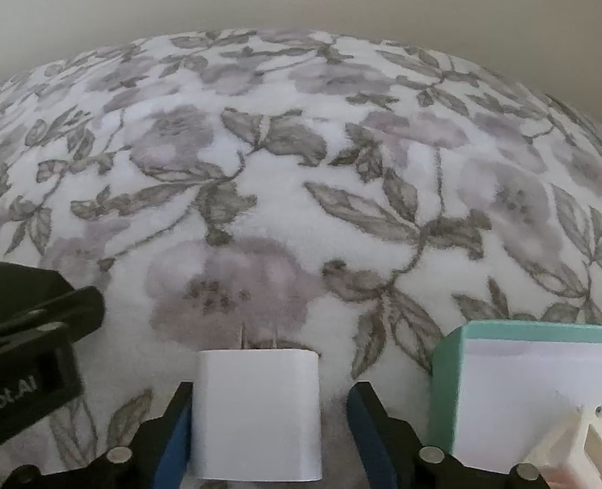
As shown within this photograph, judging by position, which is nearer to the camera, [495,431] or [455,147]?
[495,431]

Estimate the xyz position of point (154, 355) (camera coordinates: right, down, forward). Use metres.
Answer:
(-0.060, 0.044, 0.125)

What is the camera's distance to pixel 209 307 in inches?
5.39

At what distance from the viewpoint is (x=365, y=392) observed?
0.342 feet

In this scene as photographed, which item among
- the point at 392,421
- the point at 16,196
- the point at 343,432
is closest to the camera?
the point at 392,421

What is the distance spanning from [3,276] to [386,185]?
196 mm

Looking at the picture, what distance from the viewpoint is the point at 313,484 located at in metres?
0.099

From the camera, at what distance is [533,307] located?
138mm

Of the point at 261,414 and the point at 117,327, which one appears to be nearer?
the point at 261,414

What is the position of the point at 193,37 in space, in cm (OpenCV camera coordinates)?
(-10.7, -22.7, 30.5)

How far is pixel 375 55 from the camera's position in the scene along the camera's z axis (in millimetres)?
268

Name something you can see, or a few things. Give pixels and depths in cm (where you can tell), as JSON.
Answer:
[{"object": "teal box", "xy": [447, 381], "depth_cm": 10.0}, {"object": "white clip", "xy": [580, 447]}, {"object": "white charger", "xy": [257, 417], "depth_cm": 9.0}, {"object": "black charger", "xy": [16, 281], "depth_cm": 11.5}]

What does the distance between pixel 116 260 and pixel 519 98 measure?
34.4cm

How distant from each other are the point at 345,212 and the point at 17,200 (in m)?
0.222

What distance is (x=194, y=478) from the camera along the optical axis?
9.8 cm

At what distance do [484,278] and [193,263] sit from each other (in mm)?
137

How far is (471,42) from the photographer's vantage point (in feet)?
0.948

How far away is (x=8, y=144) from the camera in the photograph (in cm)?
23.2
